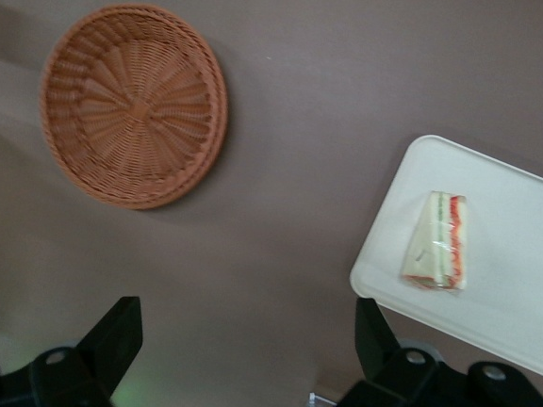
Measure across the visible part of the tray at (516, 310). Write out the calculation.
True span ≈ 26.5 cm
Edges: (459, 338), (531, 174)
Apparent span = √((531 - 459)² + (338 - 174)²) = 179 px
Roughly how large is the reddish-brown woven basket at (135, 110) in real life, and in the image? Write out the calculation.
True span ≈ 29.0 cm
Edges: (133, 5), (133, 208)
Apparent span = 208 - 5 = 203 px
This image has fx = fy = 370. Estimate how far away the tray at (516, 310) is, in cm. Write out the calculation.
Distance from the camera = focal length · true span / apparent span = 370 · 26.5 / 179 = 54.8 cm
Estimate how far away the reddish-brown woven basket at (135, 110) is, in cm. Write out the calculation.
Distance from the camera = focal length · true span / apparent span = 370 · 29.0 / 203 = 52.9 cm
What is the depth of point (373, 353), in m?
0.12
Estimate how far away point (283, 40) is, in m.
0.54
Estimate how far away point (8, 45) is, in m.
0.60
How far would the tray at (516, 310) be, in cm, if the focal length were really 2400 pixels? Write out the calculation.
Distance from the camera = focal length · true span / apparent span = 2400 · 26.5 / 179 = 355.3 cm
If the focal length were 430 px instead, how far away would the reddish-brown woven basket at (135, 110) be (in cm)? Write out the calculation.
Distance from the camera = focal length · true span / apparent span = 430 · 29.0 / 203 = 61.4 cm
